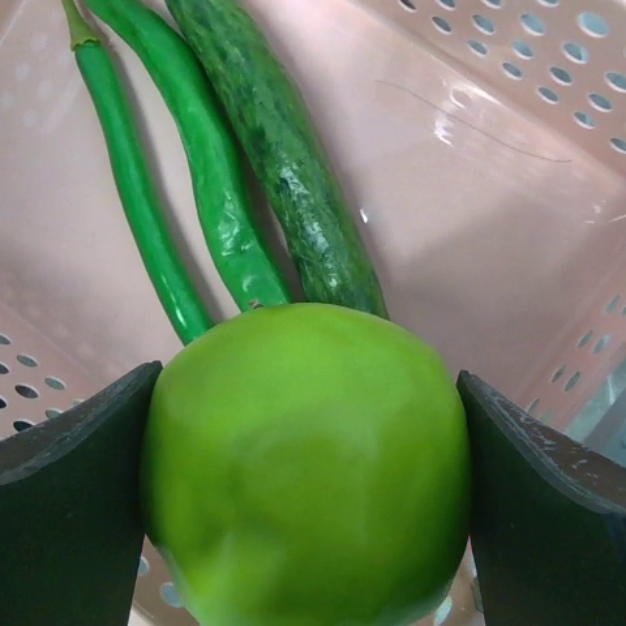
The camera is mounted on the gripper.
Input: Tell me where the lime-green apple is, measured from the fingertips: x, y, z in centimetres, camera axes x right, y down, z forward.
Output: (0.0, 0.7, -5.2)
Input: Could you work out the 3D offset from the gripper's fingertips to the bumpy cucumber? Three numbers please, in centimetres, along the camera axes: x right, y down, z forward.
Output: (-1.1, -7.2, 4.4)
